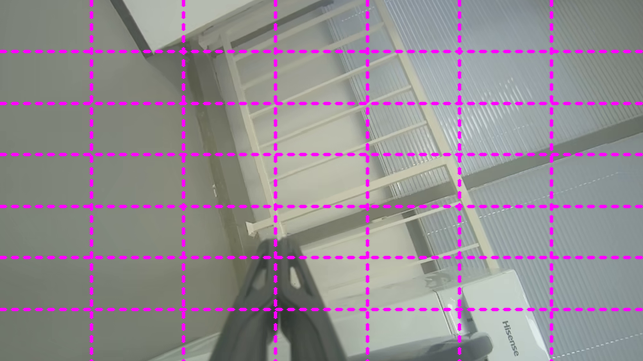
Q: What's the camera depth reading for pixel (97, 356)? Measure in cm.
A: 55.7 cm
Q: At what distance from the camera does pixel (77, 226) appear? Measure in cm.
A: 61.5 cm
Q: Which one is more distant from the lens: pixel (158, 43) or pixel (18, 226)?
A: pixel (158, 43)
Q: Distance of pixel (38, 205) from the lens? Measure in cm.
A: 54.7 cm
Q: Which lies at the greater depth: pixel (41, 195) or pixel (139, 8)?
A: pixel (139, 8)
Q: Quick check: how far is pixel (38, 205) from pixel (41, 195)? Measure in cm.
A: 2.5 cm
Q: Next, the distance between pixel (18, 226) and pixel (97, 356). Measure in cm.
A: 29.8 cm
